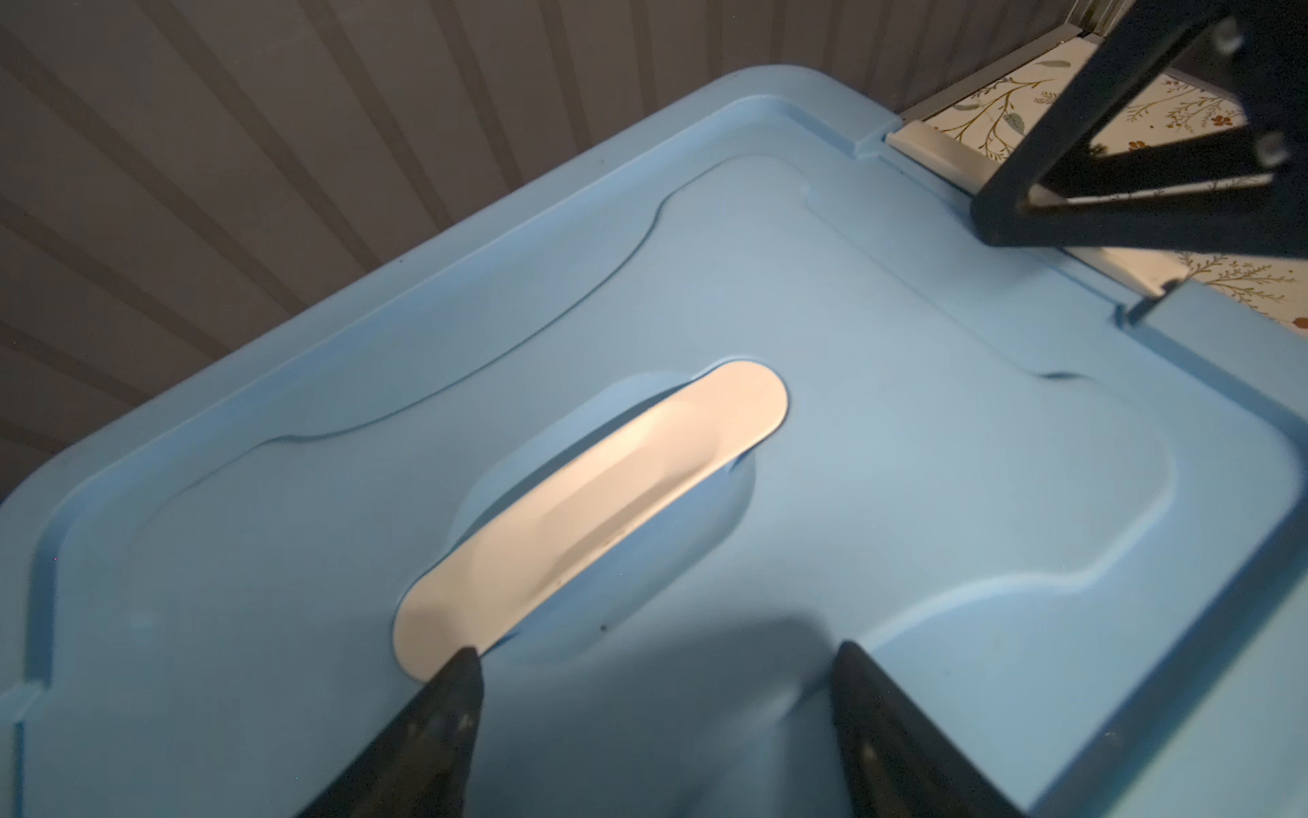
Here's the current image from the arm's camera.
Input: If a cloth were dragged sideways across the view toward the left, which would be the final one it met, the white handle located at (710, 421) or the blue lid located at (1015, 504)?
Output: The white handle.
Input: In the camera view, does sliding the blue lid located at (1015, 504) toward the white handle located at (710, 421) mean moving it left or right?
Output: Left.
